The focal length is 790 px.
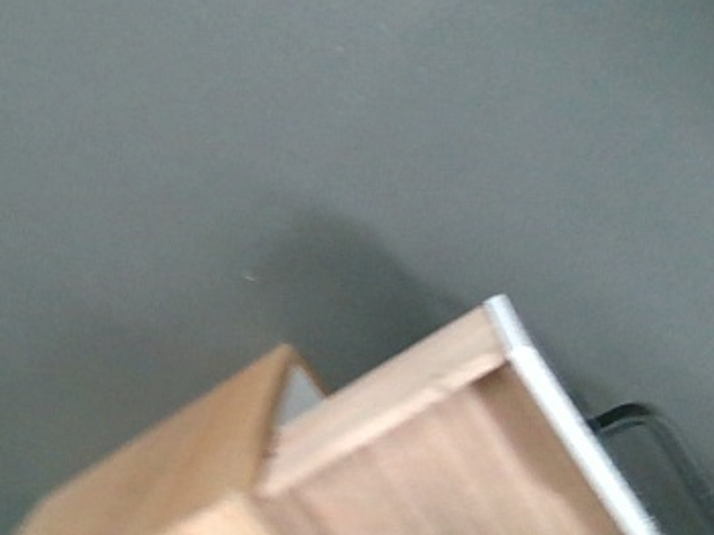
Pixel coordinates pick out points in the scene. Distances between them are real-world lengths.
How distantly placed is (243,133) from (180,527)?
268 mm

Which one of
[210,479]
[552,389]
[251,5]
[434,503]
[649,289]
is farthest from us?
[649,289]

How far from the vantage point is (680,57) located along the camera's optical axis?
0.506 m

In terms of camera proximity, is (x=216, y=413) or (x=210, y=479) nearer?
(x=210, y=479)

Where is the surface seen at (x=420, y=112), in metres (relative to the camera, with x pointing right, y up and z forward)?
(0.039, 0.100, 0.522)

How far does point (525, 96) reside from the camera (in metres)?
0.516

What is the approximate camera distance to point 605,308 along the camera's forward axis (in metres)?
0.553

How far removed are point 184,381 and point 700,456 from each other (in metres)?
0.375

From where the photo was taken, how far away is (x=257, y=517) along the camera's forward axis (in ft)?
1.225

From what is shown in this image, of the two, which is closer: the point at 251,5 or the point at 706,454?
the point at 251,5

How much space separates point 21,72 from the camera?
0.526 metres

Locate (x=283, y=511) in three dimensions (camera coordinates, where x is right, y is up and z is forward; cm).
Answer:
(-3.9, -12.9, 41.1)

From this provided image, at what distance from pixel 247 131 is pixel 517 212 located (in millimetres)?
188

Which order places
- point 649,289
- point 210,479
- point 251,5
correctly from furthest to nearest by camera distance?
point 649,289, point 251,5, point 210,479

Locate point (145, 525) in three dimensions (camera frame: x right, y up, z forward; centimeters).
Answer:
(-11.3, -13.8, 40.7)

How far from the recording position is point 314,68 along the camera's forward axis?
0.517 metres

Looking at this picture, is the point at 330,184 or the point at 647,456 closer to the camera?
the point at 330,184

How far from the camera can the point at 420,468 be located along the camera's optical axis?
451 mm

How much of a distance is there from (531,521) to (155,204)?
320 mm

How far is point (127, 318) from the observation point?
57.3 centimetres

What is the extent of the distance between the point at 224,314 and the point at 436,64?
0.740 feet

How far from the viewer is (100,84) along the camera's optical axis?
0.526 metres

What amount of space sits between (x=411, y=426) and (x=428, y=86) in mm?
217
